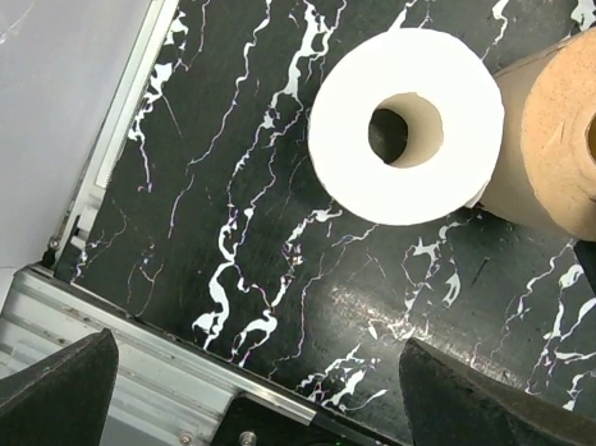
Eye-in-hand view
<question>Facing the camera, which way do I nudge the tan roll at (592, 104) so it gets nearer the white paper roll at (418, 73), my right or left?</question>
<answer>right</answer>
<question>Would the white paper roll at (418, 73) be right of centre in a horizontally flipped copy of this image?</question>
<answer>no</answer>
